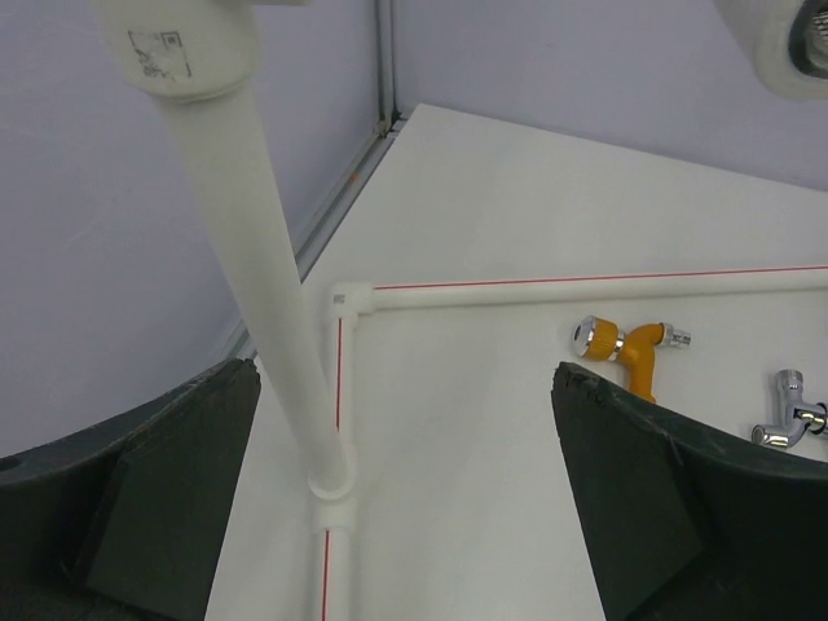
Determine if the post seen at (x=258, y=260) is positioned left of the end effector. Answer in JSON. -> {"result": true}
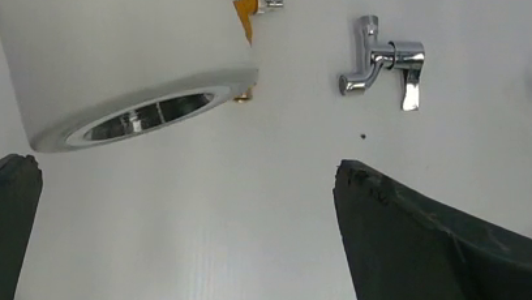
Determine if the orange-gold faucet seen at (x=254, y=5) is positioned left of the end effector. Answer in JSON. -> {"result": false}
